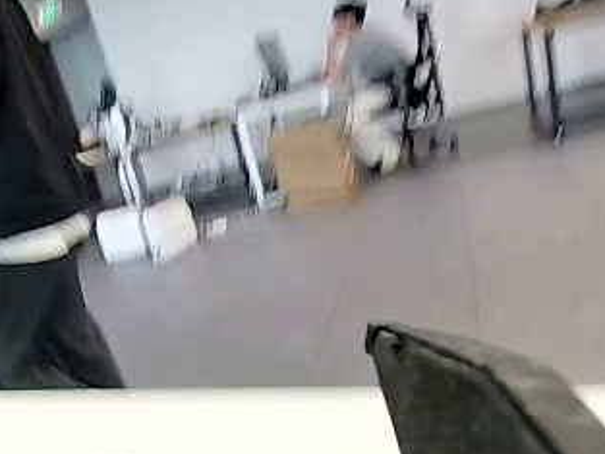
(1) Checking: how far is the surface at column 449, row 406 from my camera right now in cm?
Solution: Roughly 7.9 cm.
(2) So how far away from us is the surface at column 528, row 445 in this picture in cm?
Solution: Roughly 6.6 cm.
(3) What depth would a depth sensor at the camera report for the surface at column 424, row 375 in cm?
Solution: About 8.6 cm.
